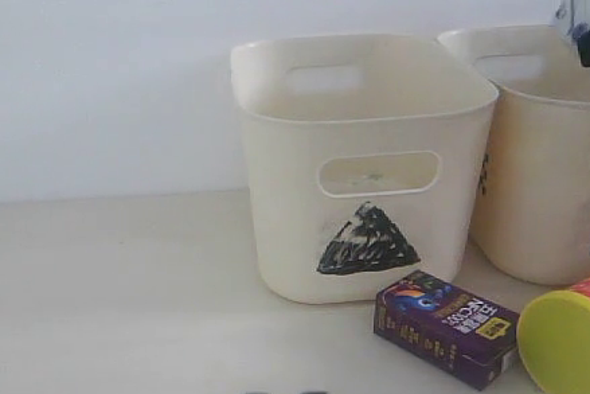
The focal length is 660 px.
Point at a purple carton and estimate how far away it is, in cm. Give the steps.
Location: (456, 330)
Endpoints: (380, 293), (514, 359)
Span in the image = √((514 − 380)² + (359 − 293)²) = 149 px
True span ≈ 9.4 cm
Depth = focal length × true span ÷ span in the image = 660 × 9.4 ÷ 149 = 41.6 cm
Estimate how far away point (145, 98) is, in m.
0.623
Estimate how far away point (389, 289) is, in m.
0.445
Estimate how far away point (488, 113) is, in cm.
42.2
